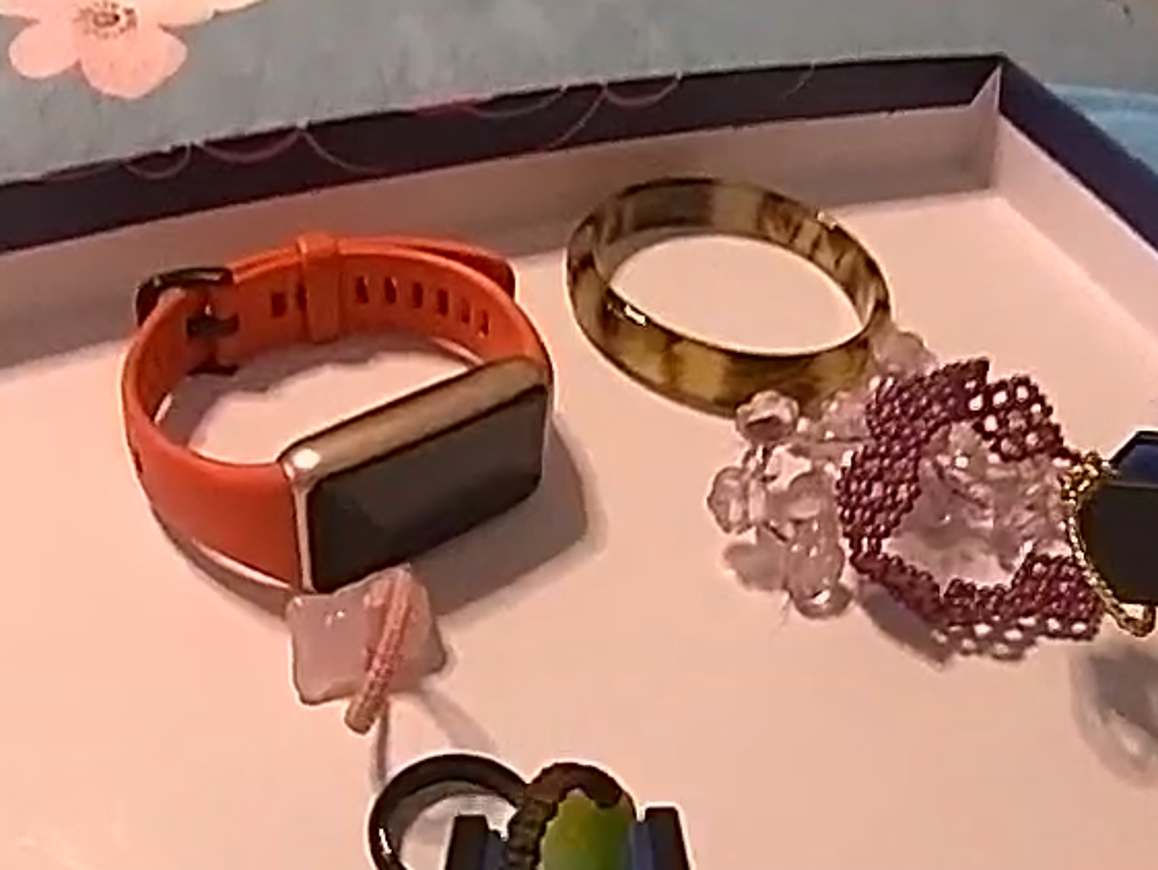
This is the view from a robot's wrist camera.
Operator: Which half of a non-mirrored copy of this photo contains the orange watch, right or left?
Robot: Left
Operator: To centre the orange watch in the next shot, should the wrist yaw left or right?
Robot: Left
